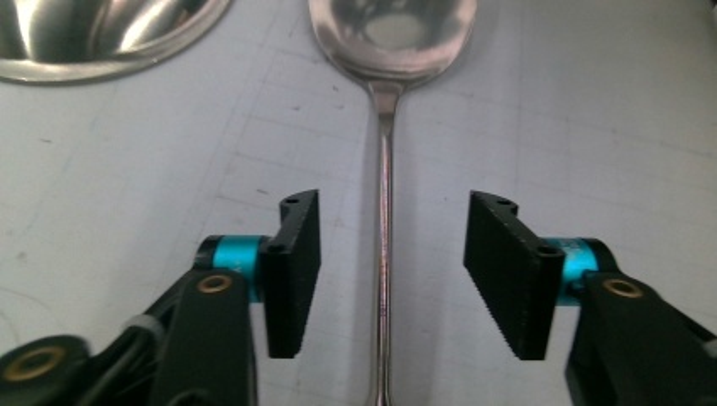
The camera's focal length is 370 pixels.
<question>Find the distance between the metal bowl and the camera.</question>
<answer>16.0 centimetres</answer>
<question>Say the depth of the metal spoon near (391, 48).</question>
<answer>18.4 centimetres</answer>
